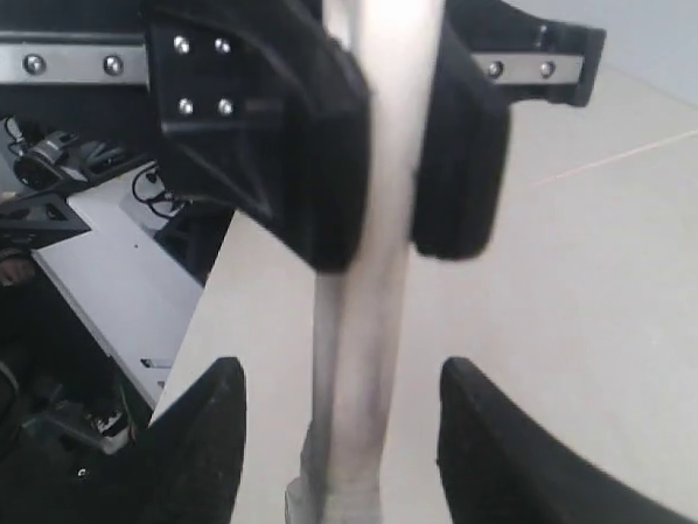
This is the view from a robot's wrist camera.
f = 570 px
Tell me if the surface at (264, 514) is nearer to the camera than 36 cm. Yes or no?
No
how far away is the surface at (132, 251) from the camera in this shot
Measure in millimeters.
1299 mm
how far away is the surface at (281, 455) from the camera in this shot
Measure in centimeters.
50.8 cm
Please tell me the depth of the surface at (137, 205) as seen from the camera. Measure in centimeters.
125.5 cm
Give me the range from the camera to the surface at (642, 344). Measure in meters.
0.465 m
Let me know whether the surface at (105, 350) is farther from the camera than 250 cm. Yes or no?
No
